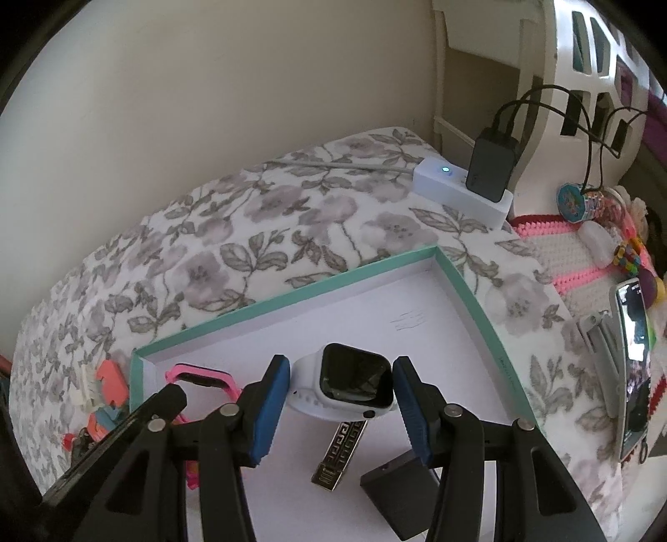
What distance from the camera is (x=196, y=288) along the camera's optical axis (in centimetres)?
24.2

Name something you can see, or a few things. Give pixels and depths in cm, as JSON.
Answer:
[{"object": "white watch", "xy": [354, 383], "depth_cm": 10.7}]

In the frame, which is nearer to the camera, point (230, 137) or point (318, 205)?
point (318, 205)

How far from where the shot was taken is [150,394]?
0.590ft

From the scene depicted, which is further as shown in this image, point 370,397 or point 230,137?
point 230,137

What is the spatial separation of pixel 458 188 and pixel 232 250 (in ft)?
0.821

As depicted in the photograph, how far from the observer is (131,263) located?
292 mm

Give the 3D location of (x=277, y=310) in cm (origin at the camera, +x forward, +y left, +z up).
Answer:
(20.0, 4.9, -1.4)

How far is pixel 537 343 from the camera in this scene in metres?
0.168

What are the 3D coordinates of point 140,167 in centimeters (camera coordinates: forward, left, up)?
(31.1, 34.9, 22.3)

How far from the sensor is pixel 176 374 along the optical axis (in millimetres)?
151

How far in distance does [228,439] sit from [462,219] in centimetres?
27.9

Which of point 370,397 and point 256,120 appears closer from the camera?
point 370,397

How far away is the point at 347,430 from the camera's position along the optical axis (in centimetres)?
14.0

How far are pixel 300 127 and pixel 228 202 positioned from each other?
187mm

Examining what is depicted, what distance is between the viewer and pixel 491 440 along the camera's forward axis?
0.208 ft

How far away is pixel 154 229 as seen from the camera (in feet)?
1.058
